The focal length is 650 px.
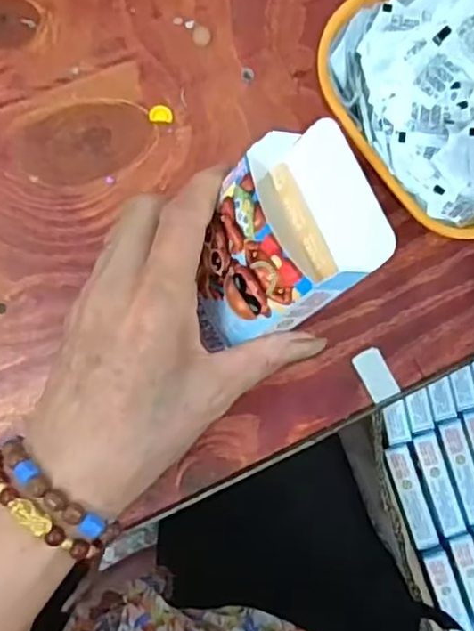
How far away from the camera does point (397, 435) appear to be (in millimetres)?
540

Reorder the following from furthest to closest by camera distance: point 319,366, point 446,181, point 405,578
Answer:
point 405,578
point 319,366
point 446,181

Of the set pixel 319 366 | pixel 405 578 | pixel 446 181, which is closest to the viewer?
pixel 446 181

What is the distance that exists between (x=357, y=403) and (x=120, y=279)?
6.79 inches

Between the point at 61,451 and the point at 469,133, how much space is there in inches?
9.96

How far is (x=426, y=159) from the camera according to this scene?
33.9 cm

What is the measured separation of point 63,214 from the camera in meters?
0.383

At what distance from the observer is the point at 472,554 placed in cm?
53.3

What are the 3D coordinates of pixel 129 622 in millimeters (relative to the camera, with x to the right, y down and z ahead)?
(-69, 198, 411)

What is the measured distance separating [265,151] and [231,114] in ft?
0.390

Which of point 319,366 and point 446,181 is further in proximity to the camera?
point 319,366

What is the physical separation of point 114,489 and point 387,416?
13.16 inches

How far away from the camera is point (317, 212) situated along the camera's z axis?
276mm

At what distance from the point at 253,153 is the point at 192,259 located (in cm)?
5.1

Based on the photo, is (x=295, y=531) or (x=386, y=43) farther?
(x=295, y=531)

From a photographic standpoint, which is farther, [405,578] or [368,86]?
[405,578]

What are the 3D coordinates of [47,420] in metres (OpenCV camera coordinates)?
(-0.076, 0.043, 0.268)

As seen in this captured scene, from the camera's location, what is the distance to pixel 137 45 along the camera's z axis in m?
0.386

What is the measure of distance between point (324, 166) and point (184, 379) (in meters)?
0.104

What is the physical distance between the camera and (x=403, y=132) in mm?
341

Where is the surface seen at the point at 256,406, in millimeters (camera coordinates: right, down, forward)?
(12, 54, 376)

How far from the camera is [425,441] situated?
0.540 m

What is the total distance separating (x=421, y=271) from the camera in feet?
1.246
